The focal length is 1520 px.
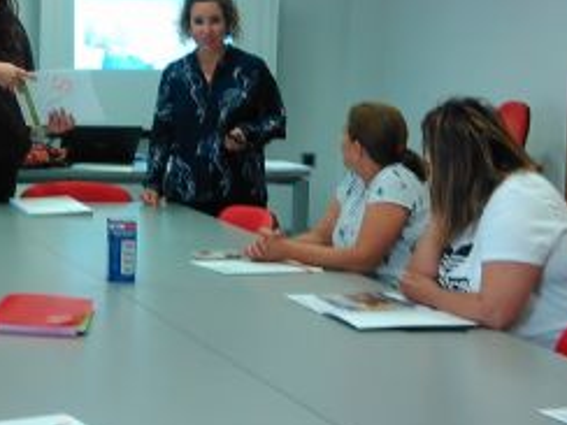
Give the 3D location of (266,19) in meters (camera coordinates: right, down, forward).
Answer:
(-0.10, -1.11, 8.80)

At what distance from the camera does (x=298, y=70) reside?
916 cm

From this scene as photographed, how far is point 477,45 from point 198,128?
9.60 feet

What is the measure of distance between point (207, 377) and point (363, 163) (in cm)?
161

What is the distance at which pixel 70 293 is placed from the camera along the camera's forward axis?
373 centimetres

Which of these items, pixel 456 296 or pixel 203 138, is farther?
pixel 203 138

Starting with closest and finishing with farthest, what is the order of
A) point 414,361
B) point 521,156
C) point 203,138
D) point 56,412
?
point 56,412 < point 414,361 < point 521,156 < point 203,138

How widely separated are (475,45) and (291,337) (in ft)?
16.3

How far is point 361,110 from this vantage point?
436cm

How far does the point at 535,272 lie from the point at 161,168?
93.3 inches

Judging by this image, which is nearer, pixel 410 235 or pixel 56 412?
pixel 56 412

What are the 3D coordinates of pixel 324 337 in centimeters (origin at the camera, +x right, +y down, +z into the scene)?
(9, 27, 333)

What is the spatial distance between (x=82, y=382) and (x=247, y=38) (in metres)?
6.06

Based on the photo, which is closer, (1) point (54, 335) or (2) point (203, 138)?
(1) point (54, 335)

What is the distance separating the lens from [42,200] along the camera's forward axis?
17.9 ft

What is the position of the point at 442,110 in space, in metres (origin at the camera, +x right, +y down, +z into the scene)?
(0.39, -0.25, 3.74)

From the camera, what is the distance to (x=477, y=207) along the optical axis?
3.73 m

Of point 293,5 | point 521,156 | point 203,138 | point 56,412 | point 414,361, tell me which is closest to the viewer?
point 56,412

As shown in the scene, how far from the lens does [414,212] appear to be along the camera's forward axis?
14.1 ft

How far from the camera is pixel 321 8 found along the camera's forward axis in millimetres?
9152

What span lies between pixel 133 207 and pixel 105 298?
1864 millimetres

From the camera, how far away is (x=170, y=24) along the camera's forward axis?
864cm

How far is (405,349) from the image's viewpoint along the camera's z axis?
3209 millimetres
